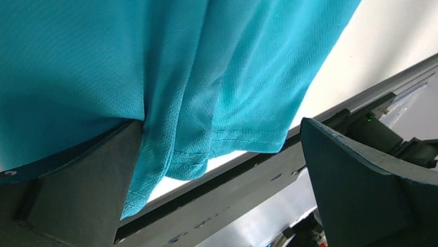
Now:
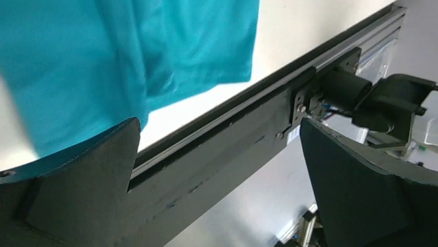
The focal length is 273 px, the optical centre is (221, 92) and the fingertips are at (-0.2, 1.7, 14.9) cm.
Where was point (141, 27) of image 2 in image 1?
[191, 99]
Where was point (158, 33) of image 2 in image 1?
[206, 106]
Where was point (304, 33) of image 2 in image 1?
[352, 82]
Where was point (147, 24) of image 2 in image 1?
[199, 97]
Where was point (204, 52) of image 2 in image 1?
[242, 114]
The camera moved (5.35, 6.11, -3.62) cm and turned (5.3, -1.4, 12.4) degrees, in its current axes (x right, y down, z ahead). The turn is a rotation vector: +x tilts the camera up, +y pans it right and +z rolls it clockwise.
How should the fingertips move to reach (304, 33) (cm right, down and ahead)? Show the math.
In image 1: (352, 82)
Lens distortion: small
Without the rotation = (352, 82) rotated by (-5.3, 1.4, -12.4) degrees = (357, 78)
Parallax in x = 357 - 304 = 53 px
Pixels from centre = 357 - 221 = 136 px
Depth = (focal length · move right - pixels from centre · move ahead) / parallax = (273 · 5.35 - 136 · (-3.62)) / 53 = (1460.55 - (-492.32)) / 53 = 1952.87 / 53 = 36.8 cm
Right of the camera = (x - centre x) · depth / focal length = (304 - 221) · 36.8 / 273 = 11.2 cm
Down from the camera = (y - centre y) · depth / focal length = (33 - 92) · 36.8 / 273 = -8.0 cm
From the fingertips = (right, down, depth) - fingertips = (11.2, -8.0, 36.8) - (-0.2, 1.7, 14.9) = (11.4, -9.7, 21.9) cm
Would closing now pinch that exact spot? no
